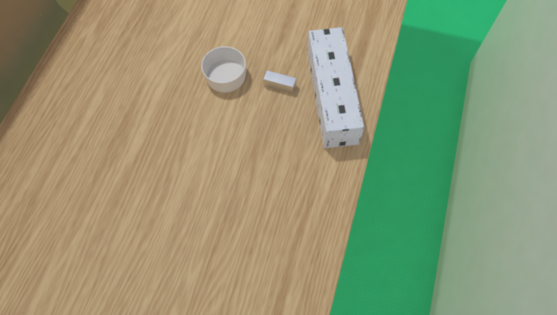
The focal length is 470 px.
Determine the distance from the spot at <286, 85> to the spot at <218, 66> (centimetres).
14.2 centimeters.

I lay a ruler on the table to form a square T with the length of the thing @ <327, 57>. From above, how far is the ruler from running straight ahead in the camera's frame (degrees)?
84 degrees.

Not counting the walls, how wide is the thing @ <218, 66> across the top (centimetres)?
7.7 centimeters.

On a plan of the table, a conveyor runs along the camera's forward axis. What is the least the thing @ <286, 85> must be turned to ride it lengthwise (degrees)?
69 degrees.

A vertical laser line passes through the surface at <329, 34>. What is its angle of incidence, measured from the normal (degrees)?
0 degrees.

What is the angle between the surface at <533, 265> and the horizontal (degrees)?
90 degrees.

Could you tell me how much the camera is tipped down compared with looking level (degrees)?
65 degrees.

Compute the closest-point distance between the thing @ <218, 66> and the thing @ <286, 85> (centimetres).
3.6 centimeters.

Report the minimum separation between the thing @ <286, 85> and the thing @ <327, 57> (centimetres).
3.1 centimeters.

